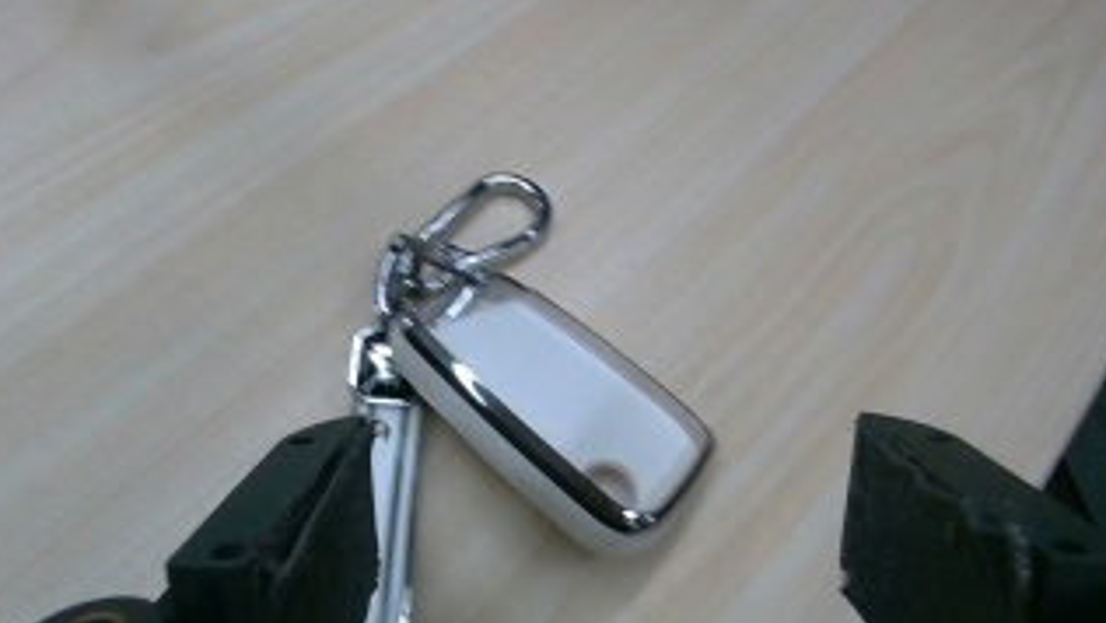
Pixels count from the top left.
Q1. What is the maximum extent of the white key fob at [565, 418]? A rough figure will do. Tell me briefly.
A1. 7 cm, roughly.

